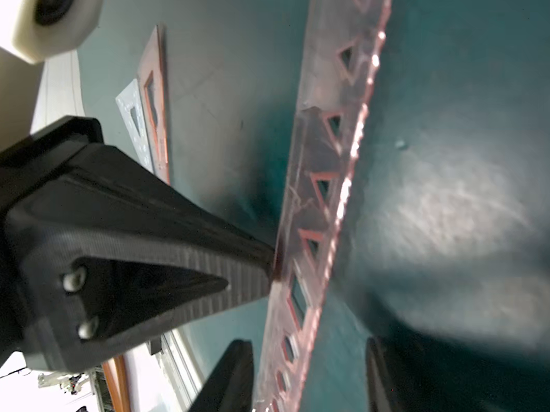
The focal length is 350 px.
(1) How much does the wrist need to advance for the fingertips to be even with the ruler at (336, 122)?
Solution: Looks like 3.1 centimeters.
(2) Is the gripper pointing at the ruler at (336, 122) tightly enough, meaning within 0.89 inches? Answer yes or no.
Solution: No
